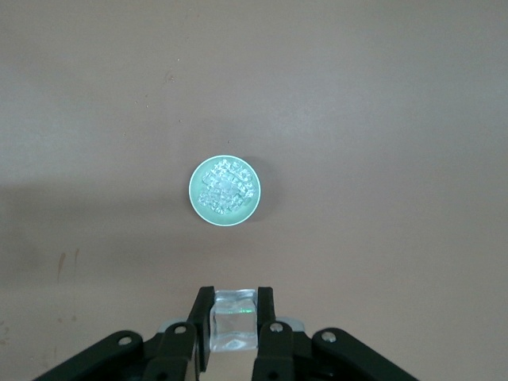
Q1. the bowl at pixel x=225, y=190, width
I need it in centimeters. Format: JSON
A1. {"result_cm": 13.7}

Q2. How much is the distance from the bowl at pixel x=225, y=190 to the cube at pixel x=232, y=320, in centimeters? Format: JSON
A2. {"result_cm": 45.9}

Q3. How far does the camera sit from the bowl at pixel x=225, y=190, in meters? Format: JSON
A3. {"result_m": 0.603}

